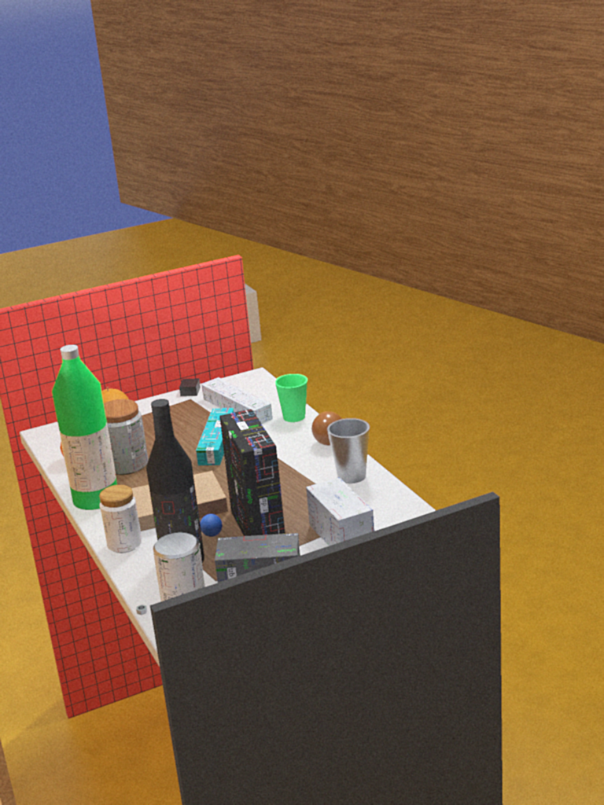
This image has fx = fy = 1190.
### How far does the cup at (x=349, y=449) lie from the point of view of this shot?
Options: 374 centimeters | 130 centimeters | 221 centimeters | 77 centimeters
221 centimeters

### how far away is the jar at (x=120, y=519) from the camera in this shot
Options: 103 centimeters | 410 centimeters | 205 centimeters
205 centimeters

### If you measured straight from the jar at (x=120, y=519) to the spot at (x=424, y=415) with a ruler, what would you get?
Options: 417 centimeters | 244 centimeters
244 centimeters

